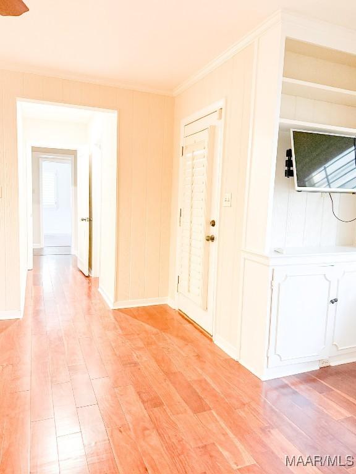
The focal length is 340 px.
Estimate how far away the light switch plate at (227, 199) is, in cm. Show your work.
Edge pixels: (227, 193), (227, 207)
True span ≈ 11.8 cm
Apparent span = 207 - 193 = 14 px
Distance from the camera = focal length * true span / apparent span = 340 * 11.8 / 14 = 286.6 cm
